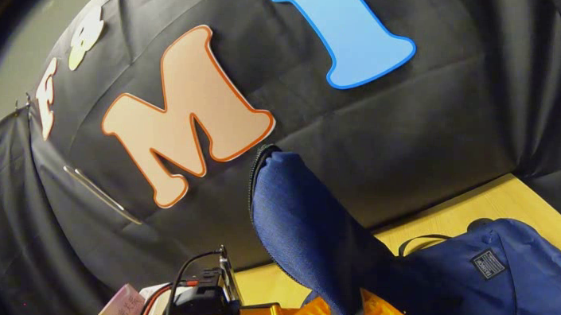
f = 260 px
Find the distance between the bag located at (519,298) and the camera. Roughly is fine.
approx. 14 cm
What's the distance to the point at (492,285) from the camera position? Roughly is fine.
approx. 18 cm
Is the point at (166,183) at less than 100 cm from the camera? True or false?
true
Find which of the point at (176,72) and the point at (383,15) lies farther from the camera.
the point at (176,72)
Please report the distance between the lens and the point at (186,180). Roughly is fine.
approx. 61 cm
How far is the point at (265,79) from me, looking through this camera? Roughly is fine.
approx. 48 cm
